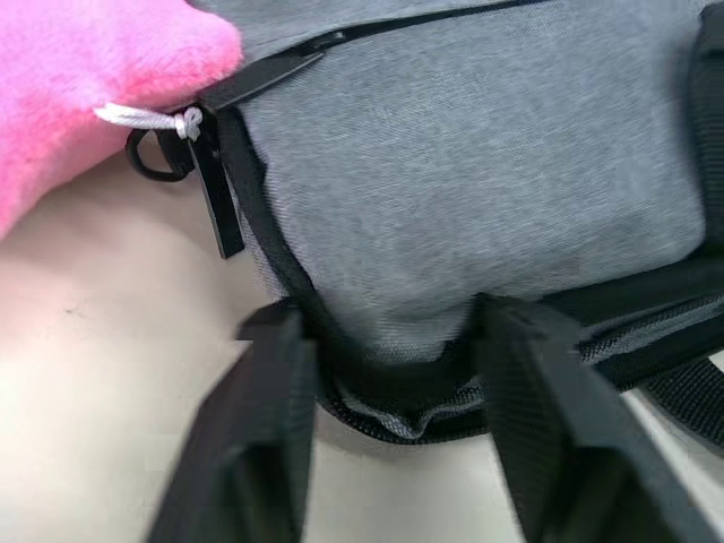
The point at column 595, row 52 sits 108 mm from the camera.
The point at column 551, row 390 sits 64 mm from the camera.
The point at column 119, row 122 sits 103 mm from the camera.
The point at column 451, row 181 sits 95 mm from the camera.
